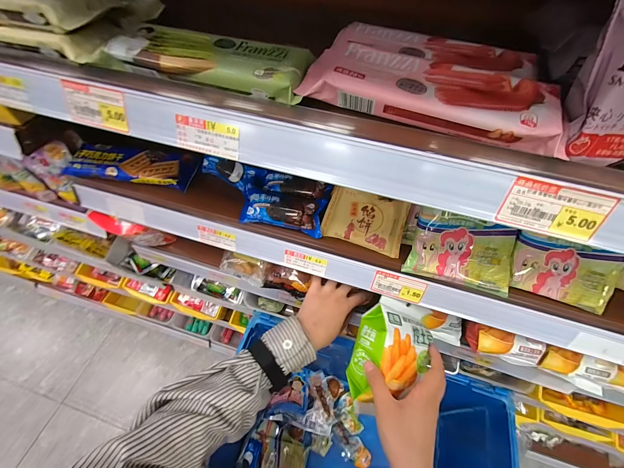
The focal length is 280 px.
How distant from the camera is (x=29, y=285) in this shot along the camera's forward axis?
4.193 feet

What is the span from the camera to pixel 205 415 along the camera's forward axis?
0.309 meters

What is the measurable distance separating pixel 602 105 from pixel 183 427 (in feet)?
1.473

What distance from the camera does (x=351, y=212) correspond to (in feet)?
1.293

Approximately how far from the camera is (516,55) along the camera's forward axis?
0.254m

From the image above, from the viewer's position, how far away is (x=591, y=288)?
347 millimetres

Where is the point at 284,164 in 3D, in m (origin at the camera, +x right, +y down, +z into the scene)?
(-0.027, -0.070, 0.280)

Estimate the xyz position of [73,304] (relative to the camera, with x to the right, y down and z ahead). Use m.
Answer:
(-1.123, 0.333, 1.312)

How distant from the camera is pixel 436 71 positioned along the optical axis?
22.7cm

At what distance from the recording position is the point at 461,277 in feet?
1.192

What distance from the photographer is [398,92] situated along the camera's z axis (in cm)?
21.9

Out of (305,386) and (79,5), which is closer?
(79,5)

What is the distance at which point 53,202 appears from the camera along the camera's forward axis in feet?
1.877

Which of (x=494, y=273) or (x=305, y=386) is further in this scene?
(x=305, y=386)

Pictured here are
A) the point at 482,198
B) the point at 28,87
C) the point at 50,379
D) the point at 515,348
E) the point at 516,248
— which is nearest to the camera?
the point at 482,198

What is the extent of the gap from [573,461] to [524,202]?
146.7cm

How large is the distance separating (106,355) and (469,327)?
4.756ft

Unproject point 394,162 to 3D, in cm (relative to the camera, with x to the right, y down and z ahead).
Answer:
(7.9, -6.9, 26.9)

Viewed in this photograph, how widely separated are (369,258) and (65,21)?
398mm

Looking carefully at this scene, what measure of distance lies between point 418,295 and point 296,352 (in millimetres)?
185

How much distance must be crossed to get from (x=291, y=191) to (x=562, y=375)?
1.725 feet

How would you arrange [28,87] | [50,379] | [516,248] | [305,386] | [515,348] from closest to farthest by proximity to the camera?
[28,87], [516,248], [515,348], [305,386], [50,379]

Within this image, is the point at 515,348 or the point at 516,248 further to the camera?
the point at 515,348
